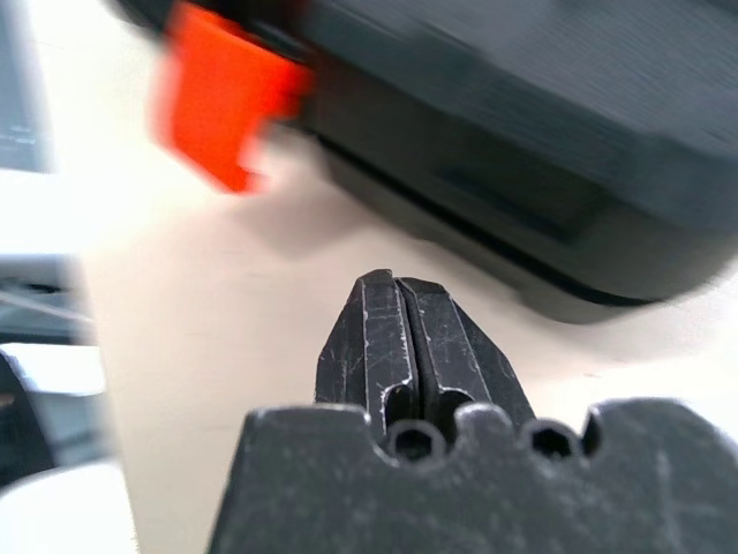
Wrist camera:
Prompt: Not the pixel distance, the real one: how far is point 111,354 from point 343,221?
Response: ~83 mm.

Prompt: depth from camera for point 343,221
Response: ~154 mm.

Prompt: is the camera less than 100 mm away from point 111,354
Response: No.

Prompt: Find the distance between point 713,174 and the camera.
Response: ~84 mm.

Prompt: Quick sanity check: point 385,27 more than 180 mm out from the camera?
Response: No.

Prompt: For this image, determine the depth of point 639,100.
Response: ~88 mm.

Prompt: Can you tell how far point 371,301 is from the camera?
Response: ~78 mm.

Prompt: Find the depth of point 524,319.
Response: ~136 mm.

